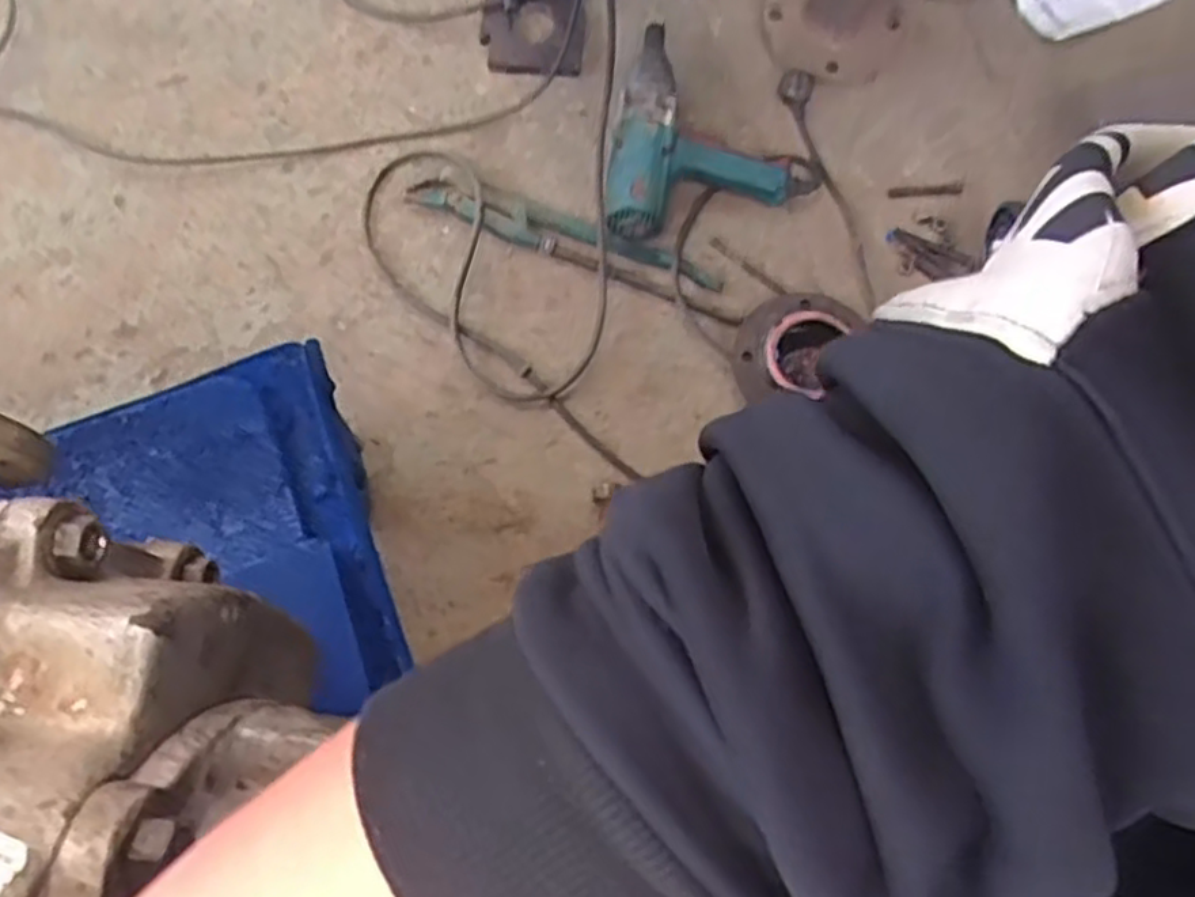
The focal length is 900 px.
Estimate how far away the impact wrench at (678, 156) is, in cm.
102.2
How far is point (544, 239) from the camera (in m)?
1.004
